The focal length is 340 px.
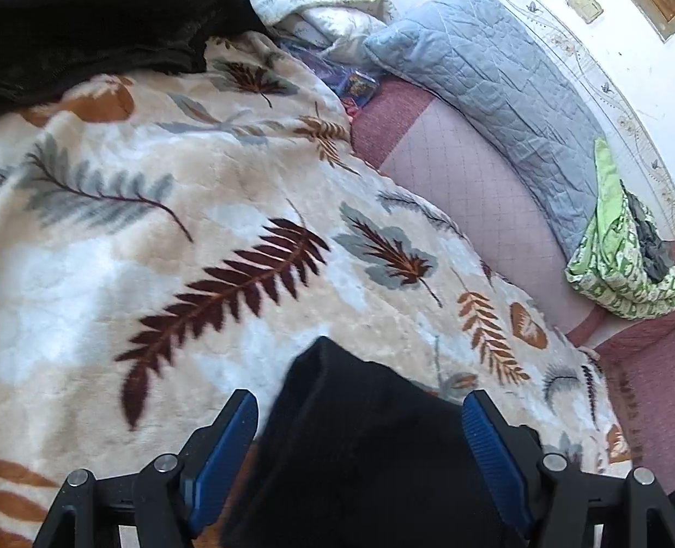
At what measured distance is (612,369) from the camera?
69.2 cm

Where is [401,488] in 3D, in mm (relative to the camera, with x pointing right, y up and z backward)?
(33, -114, -150)

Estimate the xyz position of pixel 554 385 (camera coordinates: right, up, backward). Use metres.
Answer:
(0.362, -0.180, -0.451)

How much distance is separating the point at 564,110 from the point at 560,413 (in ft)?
2.028

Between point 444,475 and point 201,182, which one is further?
point 201,182

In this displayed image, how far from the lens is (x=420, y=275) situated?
393 mm

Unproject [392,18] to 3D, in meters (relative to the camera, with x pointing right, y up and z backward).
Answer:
(0.099, 0.528, -0.533)

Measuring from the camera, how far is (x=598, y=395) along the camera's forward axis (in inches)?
22.44

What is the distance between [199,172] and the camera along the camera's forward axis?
0.764ft

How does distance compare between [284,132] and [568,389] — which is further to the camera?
[568,389]

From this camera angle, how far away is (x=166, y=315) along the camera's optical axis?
0.172m

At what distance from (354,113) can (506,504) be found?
652 millimetres

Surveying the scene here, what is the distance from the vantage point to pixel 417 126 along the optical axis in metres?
0.568

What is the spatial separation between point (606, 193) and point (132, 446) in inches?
32.36

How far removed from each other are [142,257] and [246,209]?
111mm

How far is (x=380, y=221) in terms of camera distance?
427 mm

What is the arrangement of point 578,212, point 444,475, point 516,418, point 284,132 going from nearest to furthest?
point 444,475, point 516,418, point 284,132, point 578,212

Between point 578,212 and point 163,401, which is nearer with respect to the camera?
point 163,401

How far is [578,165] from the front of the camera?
0.529 metres

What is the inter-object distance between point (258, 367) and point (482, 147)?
0.591 meters

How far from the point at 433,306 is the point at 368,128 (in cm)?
38.6

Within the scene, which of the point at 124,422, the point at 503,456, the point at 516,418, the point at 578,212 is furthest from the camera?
the point at 578,212

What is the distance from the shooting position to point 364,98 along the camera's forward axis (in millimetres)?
576
